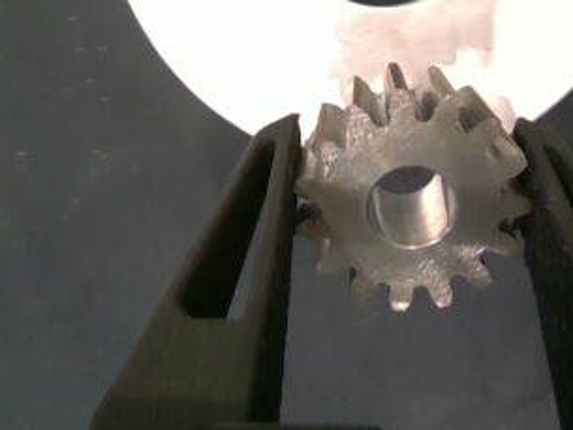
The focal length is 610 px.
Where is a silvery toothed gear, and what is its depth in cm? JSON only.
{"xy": [414, 158], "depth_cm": 10.4}
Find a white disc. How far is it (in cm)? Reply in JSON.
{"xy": [260, 36], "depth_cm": 16.0}
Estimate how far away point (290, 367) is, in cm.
19.6
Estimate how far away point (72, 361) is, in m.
0.19
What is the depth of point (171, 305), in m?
0.08
